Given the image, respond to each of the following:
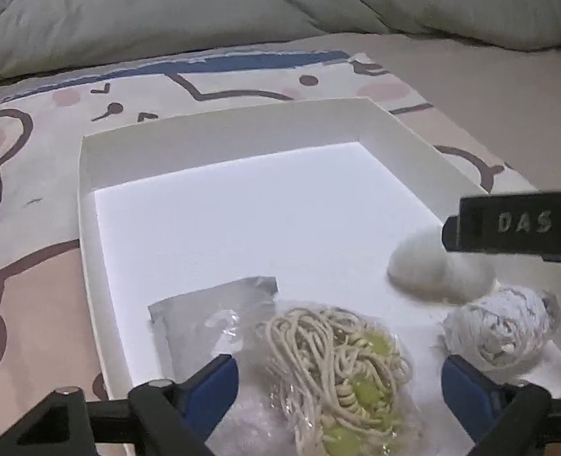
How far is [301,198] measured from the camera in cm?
35.0

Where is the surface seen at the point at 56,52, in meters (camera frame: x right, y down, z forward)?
(-0.351, -0.272, 0.553)

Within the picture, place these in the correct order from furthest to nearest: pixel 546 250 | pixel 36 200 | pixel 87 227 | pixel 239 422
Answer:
pixel 36 200, pixel 87 227, pixel 239 422, pixel 546 250

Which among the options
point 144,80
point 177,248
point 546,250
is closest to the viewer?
point 546,250

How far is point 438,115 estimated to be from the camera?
1.483 feet

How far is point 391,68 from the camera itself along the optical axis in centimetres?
64.6

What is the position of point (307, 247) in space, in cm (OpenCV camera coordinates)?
(1.9, 1.4, 30.6)

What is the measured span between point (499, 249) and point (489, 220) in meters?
0.011

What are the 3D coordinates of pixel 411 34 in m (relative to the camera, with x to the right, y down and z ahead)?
(0.266, -0.425, 0.822)

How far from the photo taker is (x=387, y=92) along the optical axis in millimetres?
501

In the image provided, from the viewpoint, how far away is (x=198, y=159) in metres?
0.368

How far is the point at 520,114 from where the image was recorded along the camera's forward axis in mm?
581

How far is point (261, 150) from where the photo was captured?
0.390 m

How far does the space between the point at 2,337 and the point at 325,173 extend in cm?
29.3

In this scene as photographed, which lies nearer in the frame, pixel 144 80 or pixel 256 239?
pixel 256 239

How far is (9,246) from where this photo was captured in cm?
28.7

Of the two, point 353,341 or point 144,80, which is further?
point 144,80

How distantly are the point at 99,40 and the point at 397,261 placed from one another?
561mm

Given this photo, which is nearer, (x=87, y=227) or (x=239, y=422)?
(x=239, y=422)

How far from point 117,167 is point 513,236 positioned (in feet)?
1.002

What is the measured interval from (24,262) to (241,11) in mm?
547

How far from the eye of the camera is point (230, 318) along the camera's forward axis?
22.2 centimetres

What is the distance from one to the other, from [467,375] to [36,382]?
223 millimetres
